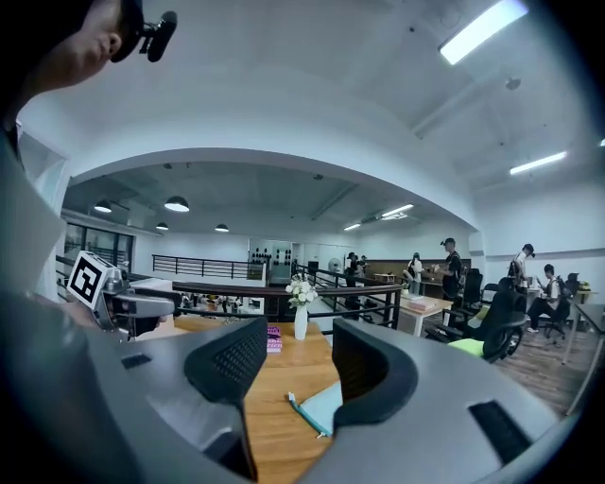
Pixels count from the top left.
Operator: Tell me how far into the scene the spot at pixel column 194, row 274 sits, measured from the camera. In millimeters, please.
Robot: Approximately 4975 millimeters.
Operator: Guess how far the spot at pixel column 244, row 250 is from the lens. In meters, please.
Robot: The depth is 5.694 meters.
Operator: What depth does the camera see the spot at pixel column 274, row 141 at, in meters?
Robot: 1.072 meters or so.
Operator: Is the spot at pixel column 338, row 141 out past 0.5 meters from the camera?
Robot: Yes.
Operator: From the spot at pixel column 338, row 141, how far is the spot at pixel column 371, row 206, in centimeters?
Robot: Around 401.2 centimeters, point to point.
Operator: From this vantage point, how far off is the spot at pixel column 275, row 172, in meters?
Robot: Roughly 3.363 meters.
